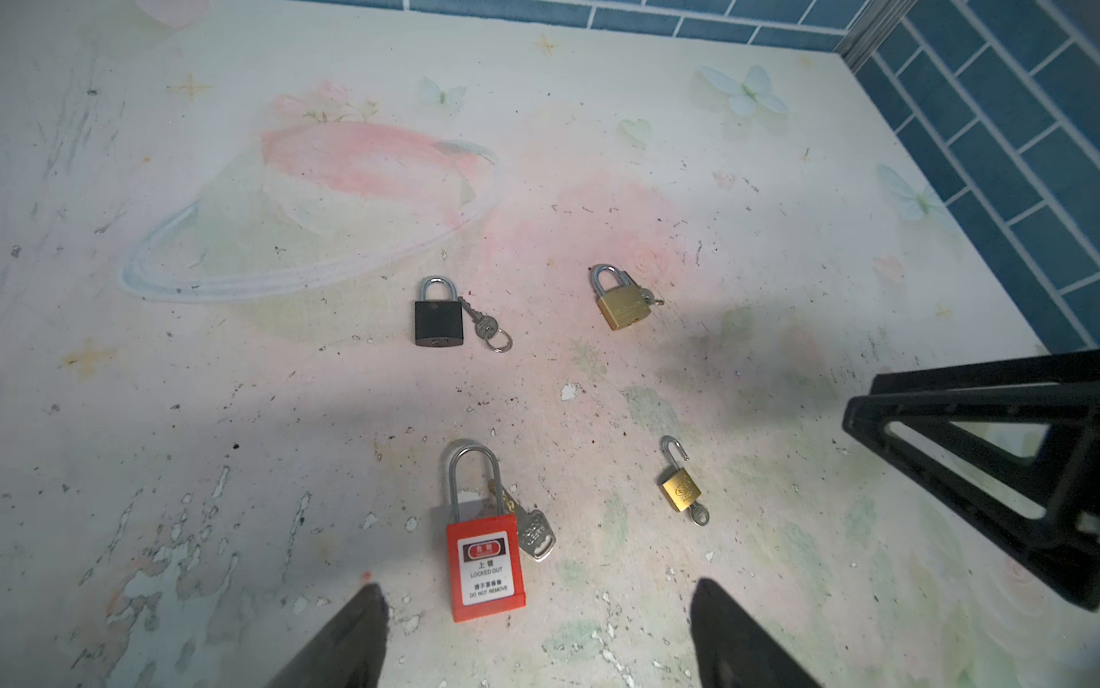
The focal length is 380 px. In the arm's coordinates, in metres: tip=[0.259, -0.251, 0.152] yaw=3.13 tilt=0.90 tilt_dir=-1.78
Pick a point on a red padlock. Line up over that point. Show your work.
Red padlock: at (483, 543)
Spot straight below the gripper: (474, 577)
Offset right in the image ≈ 0.004 m
Offset up in the image ≈ 0.015 m
Image right, in the arm's axes = (cos(yaw), sin(yaw)) = (cos(3.13), sin(3.13)) = (-1.000, 0.012)
Image up, in the arm's axes = (-sin(yaw), cos(yaw)) = (-0.012, -1.000)
Move = offset right * image right + offset up * image up = 0.004 * (-1.000, 0.012) + 0.015 * (-0.012, -1.000) = (-0.004, -0.015) m
New position = tip + move = (0.259, -0.251) + (-0.004, -0.015) = (0.255, -0.266) m
Distance to move = sqrt((-0.004)^2 + (-0.015)^2) = 0.016 m
Lined up before the move (within 0.02 m)? 0.016 < 0.02, so yes
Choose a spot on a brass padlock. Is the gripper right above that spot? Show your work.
Brass padlock: at (682, 491)
Spot straight below the gripper: (474, 577)
Offset right in the image ≈ 0.137 m
Offset up in the image ≈ 0.046 m
Image right, in the arm's axes = (cos(yaw), sin(yaw)) = (cos(3.13), sin(3.13)) = (-1.000, 0.012)
Image up, in the arm's axes = (-sin(yaw), cos(yaw)) = (-0.012, -1.000)
Move = offset right * image right + offset up * image up = 0.137 * (-1.000, 0.012) + 0.046 * (-0.012, -1.000) = (-0.138, -0.044) m
New position = tip + move = (0.259, -0.251) + (-0.138, -0.044) = (0.121, -0.295) m
Distance to move = sqrt((-0.138)^2 + (-0.044)^2) = 0.145 m
Lined up (within 0.02 m)? 0.145 >= 0.02, so no
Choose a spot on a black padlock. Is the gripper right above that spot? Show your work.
Black padlock: at (437, 313)
Spot straight below the gripper: (474, 577)
Offset right in the image ≈ -0.034 m
Offset up in the image ≈ 0.152 m
Image right, in the arm's axes = (cos(yaw), sin(yaw)) = (cos(3.13), sin(3.13)) = (-1.000, 0.012)
Image up, in the arm's axes = (-sin(yaw), cos(yaw)) = (-0.012, -1.000)
Move = offset right * image right + offset up * image up = -0.034 * (-1.000, 0.012) + 0.152 * (-0.012, -1.000) = (0.032, -0.152) m
New position = tip + move = (0.259, -0.251) + (0.032, -0.152) = (0.291, -0.403) m
Distance to move = sqrt(0.032^2 + (-0.152)^2) = 0.155 m
Lined up (within 0.02 m)? 0.155 >= 0.02, so no
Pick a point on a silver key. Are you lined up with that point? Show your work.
Silver key: at (536, 534)
Spot straight below the gripper: (474, 577)
Offset right in the image ≈ 0.038 m
Offset up in the image ≈ 0.020 m
Image right, in the arm's axes = (cos(yaw), sin(yaw)) = (cos(3.13), sin(3.13)) = (-1.000, 0.012)
Image up, in the arm's axes = (-sin(yaw), cos(yaw)) = (-0.012, -1.000)
Move = offset right * image right + offset up * image up = 0.038 * (-1.000, 0.012) + 0.020 * (-0.012, -1.000) = (-0.038, -0.020) m
New position = tip + move = (0.259, -0.251) + (-0.038, -0.020) = (0.221, -0.271) m
Distance to move = sqrt((-0.038)^2 + (-0.020)^2) = 0.043 m
Lined up (within 0.02 m)? 0.043 >= 0.02, so no
